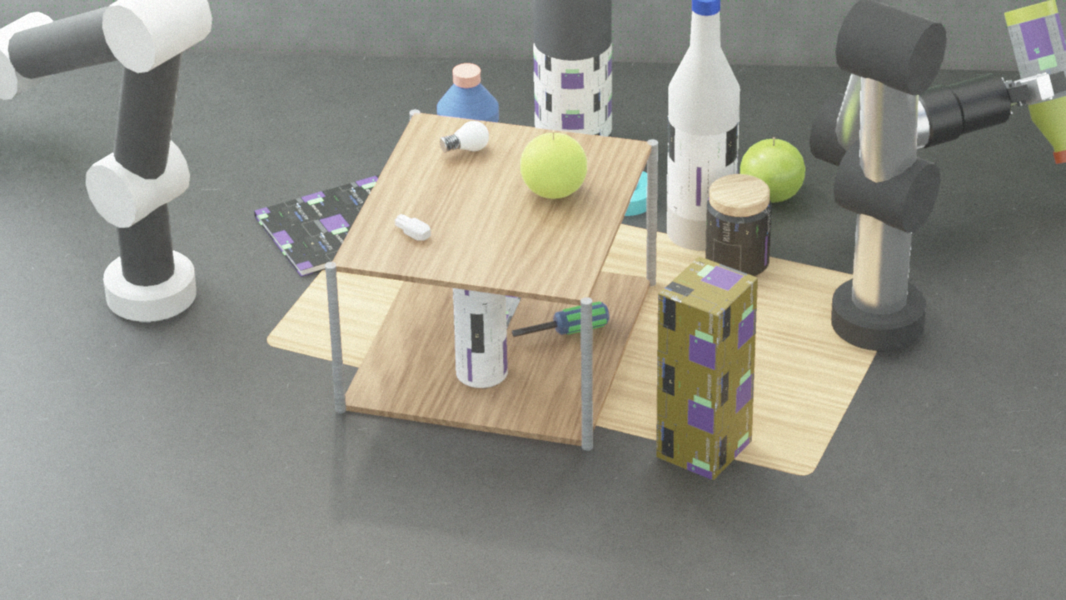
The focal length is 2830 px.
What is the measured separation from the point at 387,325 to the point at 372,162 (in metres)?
0.330

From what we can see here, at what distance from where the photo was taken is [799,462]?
2.812 metres

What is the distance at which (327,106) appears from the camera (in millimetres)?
3371

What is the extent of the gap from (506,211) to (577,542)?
1.179 ft

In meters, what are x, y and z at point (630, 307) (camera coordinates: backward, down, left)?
(-3.017, 0.008, -0.105)

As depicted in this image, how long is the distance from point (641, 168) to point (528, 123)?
435mm

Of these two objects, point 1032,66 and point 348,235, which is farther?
point 1032,66

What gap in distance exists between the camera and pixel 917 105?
2.816 m

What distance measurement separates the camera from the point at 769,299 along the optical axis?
119.54 inches

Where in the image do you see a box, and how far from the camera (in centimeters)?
[705,367], 271.6 centimeters

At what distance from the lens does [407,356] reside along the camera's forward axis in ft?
9.688

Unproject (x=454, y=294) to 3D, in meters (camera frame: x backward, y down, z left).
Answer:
(-2.852, -0.005, 0.079)

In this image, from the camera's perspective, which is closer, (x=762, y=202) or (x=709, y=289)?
(x=709, y=289)

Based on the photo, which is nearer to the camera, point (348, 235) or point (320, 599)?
point (320, 599)

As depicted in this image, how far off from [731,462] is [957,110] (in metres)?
0.524

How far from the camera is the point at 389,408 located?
9.453ft

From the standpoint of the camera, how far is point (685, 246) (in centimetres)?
311.5

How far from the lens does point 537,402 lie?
288.6cm

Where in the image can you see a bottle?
(699, 127)
